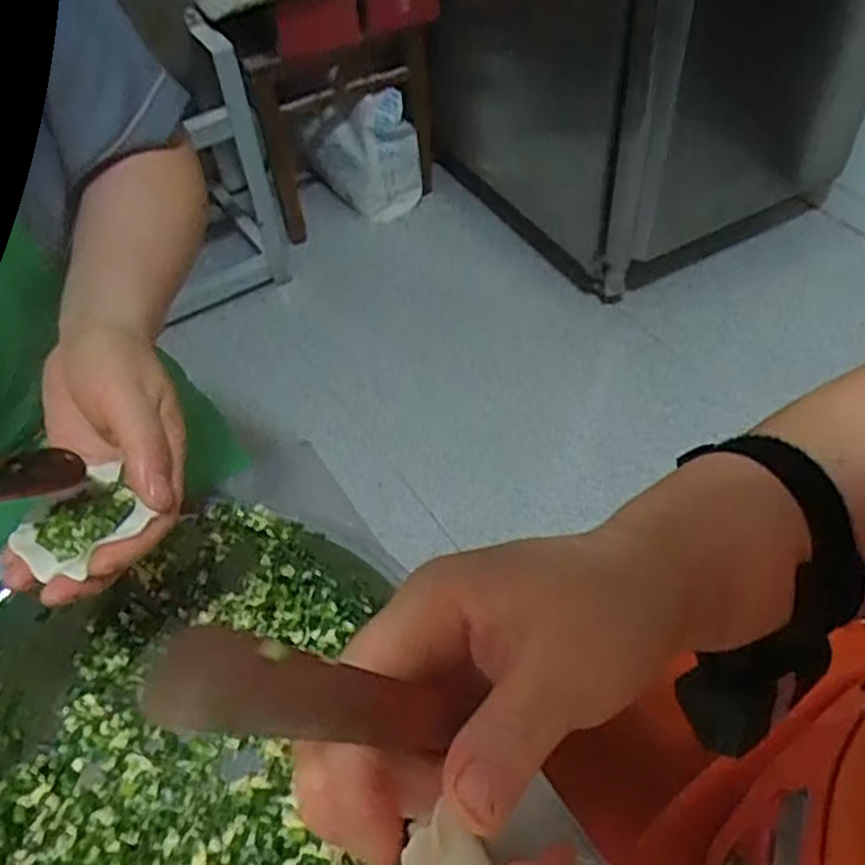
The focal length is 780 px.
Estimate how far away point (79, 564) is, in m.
0.353
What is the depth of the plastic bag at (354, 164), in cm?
168.6
